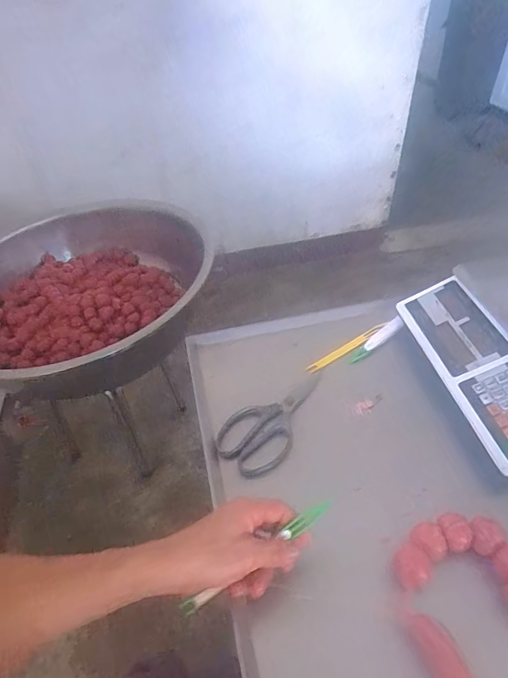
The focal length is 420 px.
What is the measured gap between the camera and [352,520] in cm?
49.7

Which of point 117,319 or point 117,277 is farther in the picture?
point 117,277

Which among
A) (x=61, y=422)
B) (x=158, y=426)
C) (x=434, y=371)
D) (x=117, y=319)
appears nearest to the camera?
(x=434, y=371)

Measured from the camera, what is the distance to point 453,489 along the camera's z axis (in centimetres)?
51.3

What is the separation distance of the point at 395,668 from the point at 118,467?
3.534 ft

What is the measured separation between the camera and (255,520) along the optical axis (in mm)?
408

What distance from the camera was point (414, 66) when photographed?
1.792 meters

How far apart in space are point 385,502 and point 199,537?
250 millimetres

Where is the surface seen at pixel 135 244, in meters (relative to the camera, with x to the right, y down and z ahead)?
(-0.386, -0.306, 1.366)

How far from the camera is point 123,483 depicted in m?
1.356

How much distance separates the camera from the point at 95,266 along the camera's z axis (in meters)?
1.251

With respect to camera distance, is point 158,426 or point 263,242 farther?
point 263,242

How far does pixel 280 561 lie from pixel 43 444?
3.908 feet

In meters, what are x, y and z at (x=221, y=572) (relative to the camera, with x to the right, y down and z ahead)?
(-0.028, 0.204, 0.367)

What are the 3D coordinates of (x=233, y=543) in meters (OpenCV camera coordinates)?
(-0.018, 0.181, 0.372)

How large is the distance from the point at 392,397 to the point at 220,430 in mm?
252

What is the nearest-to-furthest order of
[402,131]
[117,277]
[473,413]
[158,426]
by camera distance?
[473,413] < [117,277] < [158,426] < [402,131]

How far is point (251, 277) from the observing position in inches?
77.22

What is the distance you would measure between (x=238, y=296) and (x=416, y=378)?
54.30 inches

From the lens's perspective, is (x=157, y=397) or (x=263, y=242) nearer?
(x=157, y=397)

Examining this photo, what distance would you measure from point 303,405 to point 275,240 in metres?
1.557

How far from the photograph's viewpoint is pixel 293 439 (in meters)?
0.570

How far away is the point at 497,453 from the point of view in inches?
20.06
